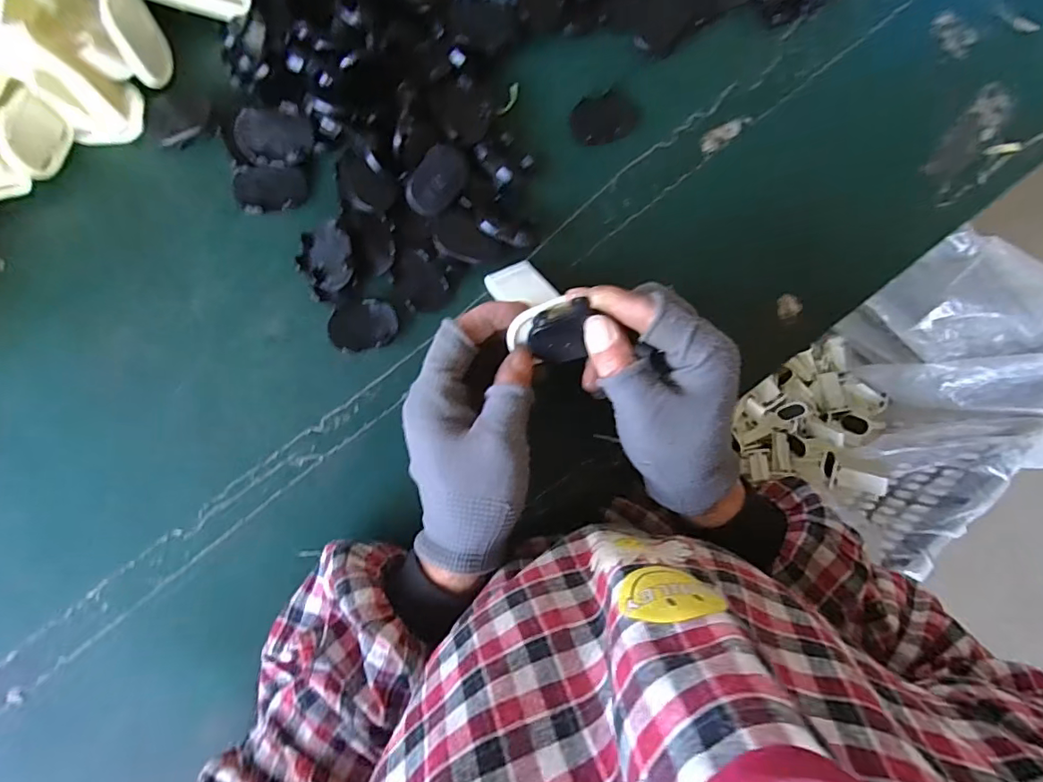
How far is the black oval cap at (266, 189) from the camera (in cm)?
32.4
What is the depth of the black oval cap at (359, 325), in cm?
32.6
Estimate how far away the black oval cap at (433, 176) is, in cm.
32.5
